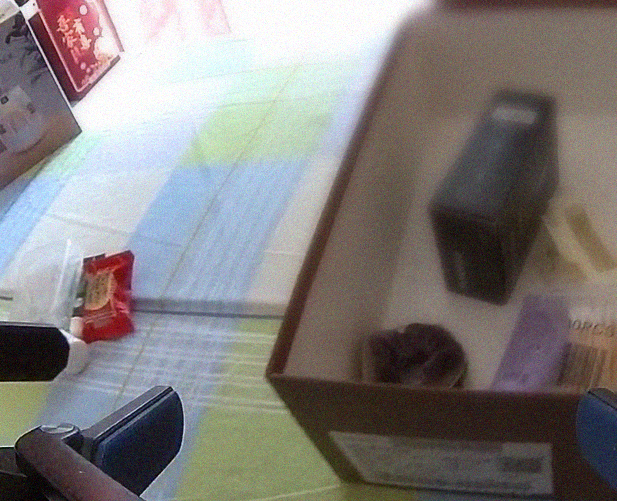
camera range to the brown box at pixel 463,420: 0.227 metres
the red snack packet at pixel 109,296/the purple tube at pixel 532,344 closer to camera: The purple tube
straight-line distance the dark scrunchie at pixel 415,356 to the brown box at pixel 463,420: 0.102 metres
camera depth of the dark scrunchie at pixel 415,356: 0.329 metres
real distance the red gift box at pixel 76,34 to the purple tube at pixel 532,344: 0.705 metres
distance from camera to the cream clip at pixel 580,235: 0.354 metres
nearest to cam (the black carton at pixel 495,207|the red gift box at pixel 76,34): The black carton
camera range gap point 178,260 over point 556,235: 0.135 metres
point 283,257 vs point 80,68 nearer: Point 283,257
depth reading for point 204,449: 0.363 metres
